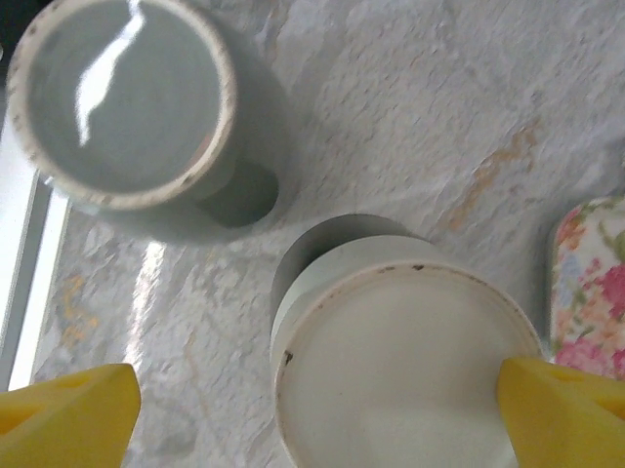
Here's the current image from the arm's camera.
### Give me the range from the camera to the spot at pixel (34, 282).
7.5 inches.

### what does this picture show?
it's a close view from above of a yellow-fingered gripper over an off-white upside-down cup, with a grey-green one nearby on a marbled grey surface.

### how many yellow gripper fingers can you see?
there are two yellow gripper fingers.

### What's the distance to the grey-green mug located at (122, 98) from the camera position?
3.5 inches.

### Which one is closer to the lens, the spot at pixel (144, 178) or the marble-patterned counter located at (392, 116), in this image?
The spot at pixel (144, 178).

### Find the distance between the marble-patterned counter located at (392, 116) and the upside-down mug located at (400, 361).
5.2 inches.

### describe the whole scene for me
two round mugs or cups sit upside down on a grey marble-patterned surface, one grey-green and one off-white. yellow gripper fingers reach in from the bottom corners, on either side of the off-white one. part of a floral-patterned item shows at the right edge, and a light metallic-looking strip runs along the left.

